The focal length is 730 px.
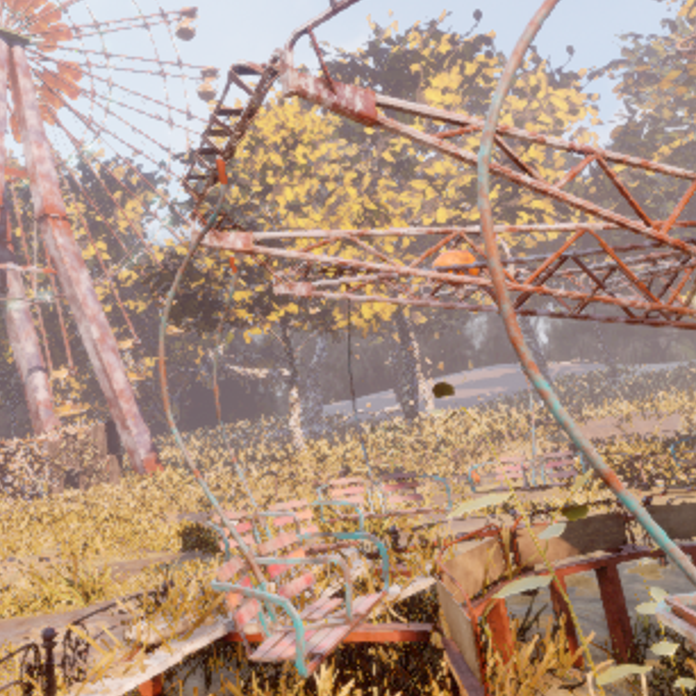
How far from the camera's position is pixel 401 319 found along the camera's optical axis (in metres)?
55.2

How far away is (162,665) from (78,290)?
1449 inches

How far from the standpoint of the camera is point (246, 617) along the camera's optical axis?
3797 mm

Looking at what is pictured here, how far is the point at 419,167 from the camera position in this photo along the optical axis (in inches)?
1829

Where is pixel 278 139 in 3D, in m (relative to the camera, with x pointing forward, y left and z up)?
(37.98, 3.77, 11.42)

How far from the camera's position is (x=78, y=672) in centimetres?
723

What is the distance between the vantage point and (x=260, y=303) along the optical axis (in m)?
33.1

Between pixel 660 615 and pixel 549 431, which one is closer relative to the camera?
pixel 660 615

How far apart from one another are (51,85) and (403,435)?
108ft

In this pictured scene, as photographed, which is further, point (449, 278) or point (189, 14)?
point (189, 14)

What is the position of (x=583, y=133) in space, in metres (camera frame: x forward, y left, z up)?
(77.38, -23.78, 22.90)

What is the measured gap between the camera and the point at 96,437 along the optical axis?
136 feet

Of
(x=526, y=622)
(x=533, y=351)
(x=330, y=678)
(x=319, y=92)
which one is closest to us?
(x=319, y=92)

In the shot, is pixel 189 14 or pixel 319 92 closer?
pixel 319 92

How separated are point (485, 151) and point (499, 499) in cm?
307

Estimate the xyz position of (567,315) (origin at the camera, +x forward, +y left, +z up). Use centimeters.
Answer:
(678, -183, 38)

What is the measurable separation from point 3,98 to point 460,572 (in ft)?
132

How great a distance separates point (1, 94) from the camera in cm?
3743

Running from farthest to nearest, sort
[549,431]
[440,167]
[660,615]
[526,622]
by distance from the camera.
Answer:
[440,167] → [549,431] → [526,622] → [660,615]

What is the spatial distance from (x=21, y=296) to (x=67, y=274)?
6.16 meters

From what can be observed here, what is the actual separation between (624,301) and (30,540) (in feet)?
60.9

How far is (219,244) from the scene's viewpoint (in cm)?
544

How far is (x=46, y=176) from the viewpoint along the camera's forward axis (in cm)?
3894
